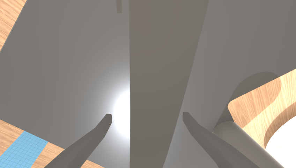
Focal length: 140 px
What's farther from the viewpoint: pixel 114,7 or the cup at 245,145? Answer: the cup at 245,145
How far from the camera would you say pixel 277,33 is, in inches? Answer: Estimated at 9 inches.
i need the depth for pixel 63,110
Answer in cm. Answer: It's 26 centimetres away.
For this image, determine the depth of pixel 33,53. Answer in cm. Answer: About 21 centimetres from the camera.
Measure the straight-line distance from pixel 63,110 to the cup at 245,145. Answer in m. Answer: About 0.33 metres, straight-line.
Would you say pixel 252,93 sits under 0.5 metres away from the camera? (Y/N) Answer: Y
